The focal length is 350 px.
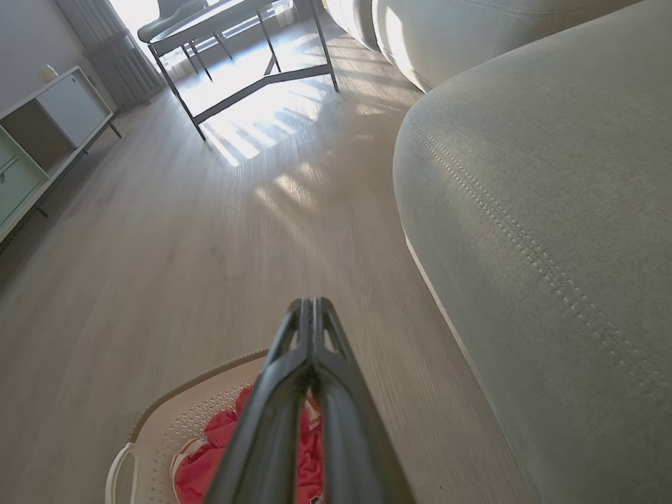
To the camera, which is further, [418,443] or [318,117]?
[318,117]

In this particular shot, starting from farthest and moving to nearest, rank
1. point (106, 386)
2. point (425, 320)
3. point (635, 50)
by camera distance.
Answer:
point (106, 386)
point (425, 320)
point (635, 50)

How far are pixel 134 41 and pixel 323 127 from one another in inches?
94.74

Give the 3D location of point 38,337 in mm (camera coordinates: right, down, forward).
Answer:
(-915, 263, 976)

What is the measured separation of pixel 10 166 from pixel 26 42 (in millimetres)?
1620

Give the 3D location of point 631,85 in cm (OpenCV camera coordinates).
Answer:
(24.4, -13.8, 29.4)

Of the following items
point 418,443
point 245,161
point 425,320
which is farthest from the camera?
point 245,161

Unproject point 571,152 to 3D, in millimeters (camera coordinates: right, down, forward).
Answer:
(181, -77, 277)

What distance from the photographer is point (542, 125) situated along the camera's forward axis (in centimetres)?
31.0

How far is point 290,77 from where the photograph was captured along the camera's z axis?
1563mm

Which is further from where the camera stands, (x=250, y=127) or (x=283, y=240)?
(x=250, y=127)

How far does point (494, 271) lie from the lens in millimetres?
300

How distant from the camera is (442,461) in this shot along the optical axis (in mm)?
460

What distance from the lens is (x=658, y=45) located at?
316mm

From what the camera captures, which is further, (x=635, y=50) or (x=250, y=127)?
(x=250, y=127)

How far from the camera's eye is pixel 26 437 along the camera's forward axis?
2.360ft

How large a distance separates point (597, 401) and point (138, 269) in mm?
1134

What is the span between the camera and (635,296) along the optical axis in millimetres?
200

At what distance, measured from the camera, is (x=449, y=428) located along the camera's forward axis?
48.4 centimetres

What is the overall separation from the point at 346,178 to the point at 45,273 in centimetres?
123.2

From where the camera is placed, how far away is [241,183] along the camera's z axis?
3.940 feet

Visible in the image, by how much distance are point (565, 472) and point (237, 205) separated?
1.021 meters

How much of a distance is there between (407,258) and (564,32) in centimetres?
42.6
